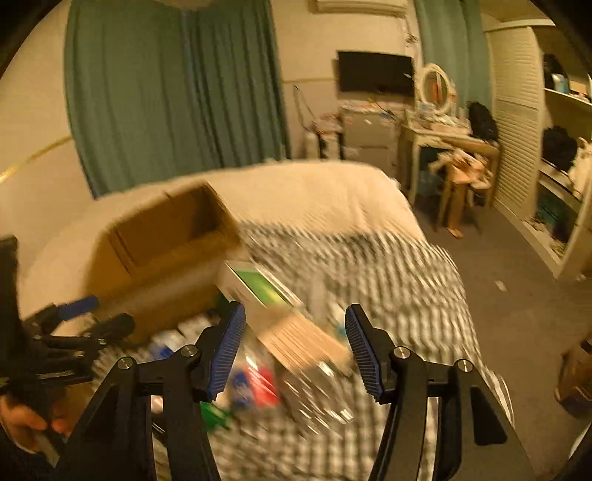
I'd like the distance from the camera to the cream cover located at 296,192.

59.5 cm

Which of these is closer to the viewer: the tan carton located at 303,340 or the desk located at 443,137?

the tan carton

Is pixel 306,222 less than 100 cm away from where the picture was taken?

yes

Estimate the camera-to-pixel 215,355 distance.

7.7 cm

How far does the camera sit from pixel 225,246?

31.5 cm

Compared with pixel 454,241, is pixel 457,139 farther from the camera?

no

